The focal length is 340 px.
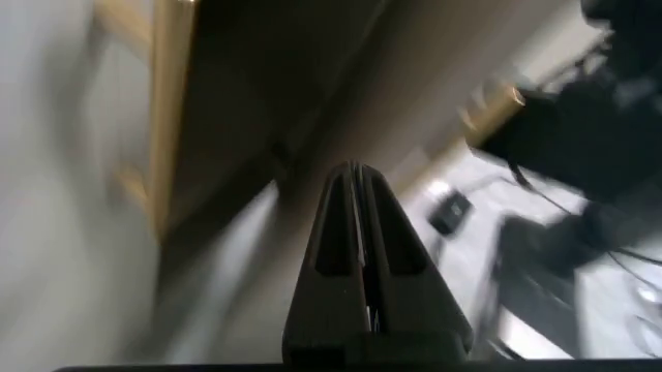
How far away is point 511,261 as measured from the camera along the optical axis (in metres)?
0.509

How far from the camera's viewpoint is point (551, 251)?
48.9 cm

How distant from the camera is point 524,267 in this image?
499mm
